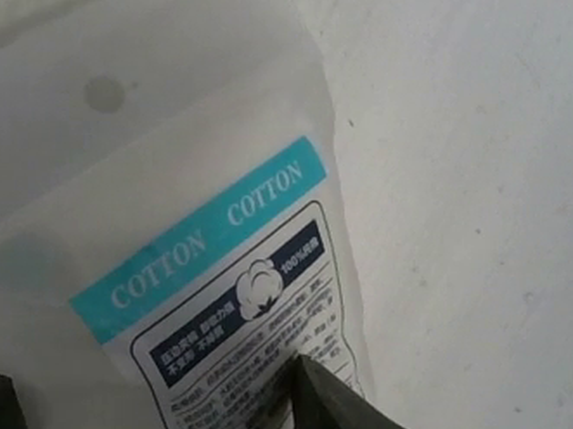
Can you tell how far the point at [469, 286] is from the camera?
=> 224 millimeters
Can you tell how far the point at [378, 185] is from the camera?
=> 193 millimeters
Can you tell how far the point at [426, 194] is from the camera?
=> 203 millimeters
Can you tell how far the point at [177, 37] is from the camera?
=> 152 millimeters
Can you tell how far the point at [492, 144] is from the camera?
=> 210 millimeters
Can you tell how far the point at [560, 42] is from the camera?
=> 212 millimeters
